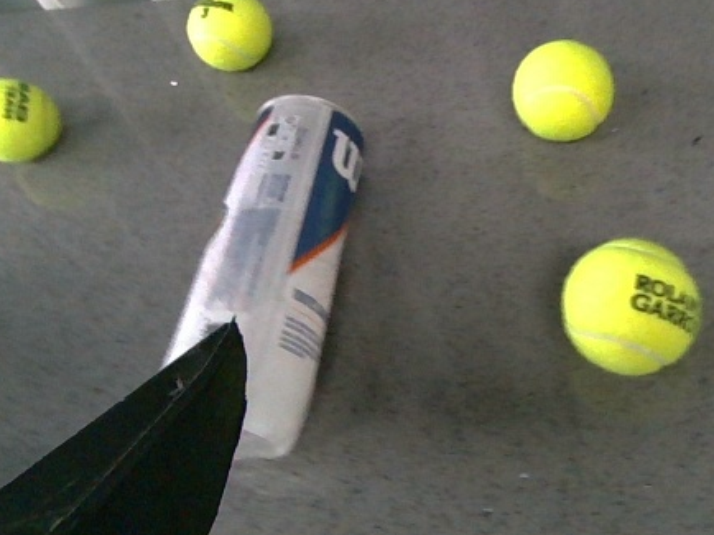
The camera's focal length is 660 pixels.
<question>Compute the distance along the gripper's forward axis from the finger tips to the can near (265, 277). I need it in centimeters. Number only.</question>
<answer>19.9</answer>
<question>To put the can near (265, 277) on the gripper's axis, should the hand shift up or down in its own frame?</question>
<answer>down</answer>
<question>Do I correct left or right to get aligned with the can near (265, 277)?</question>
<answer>left</answer>
